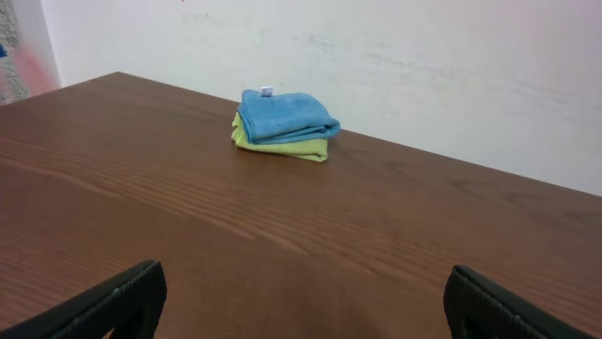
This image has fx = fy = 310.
How far apart are point (529, 326) and point (543, 126) in real space, point to point in centimeters? Reply in plain English.
Answer:
About 66.8 cm, straight-line.
What's the distance from my viewpoint to point (566, 261) in centimeters? Reply in plain English.
Answer:
The camera is 39.0 cm from point (566, 261).
whats closer to the camera point (572, 133) or point (529, 326)
Reply in plain English.
Answer:
That would be point (529, 326).
I'd like to know the distance between point (447, 36) and point (52, 285). (in centimeters) Reply in plain English.
Answer:
They're about 64.2 cm apart.
What's the camera's distance to point (543, 126) in centimeters? Reply in plain English.
Answer:
It's roughly 57.5 cm from the lens.
